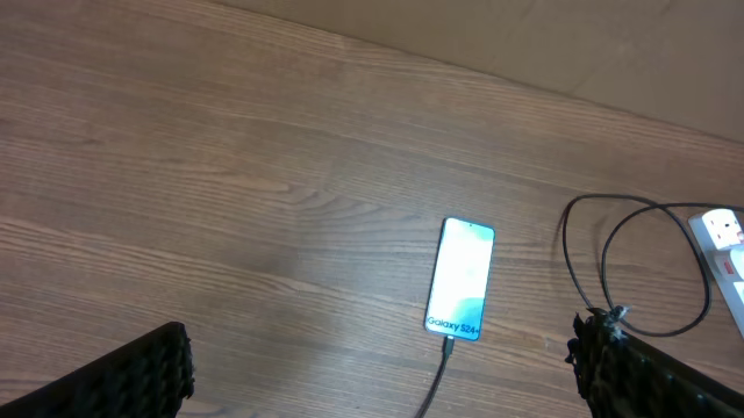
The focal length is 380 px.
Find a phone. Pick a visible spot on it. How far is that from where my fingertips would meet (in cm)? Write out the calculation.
Where the fingertips would meet: pixel (369, 343), depth: about 9.5 cm
Phone: pixel (456, 307), depth: about 50.4 cm
Forward = object depth - fingertip depth = 50.4 - 9.5 = 40.9 cm
Right of the fingertips: about 11.2 cm
Down from the fingertips: about 9.6 cm
Total distance = sqrt(forward^2 + right^2 + down^2) = sqrt(40.9^2 + 11.2^2 + 9.6^2) = 43.5 cm
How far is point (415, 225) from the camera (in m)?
0.530
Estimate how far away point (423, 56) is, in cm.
59.6
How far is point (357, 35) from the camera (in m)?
0.582
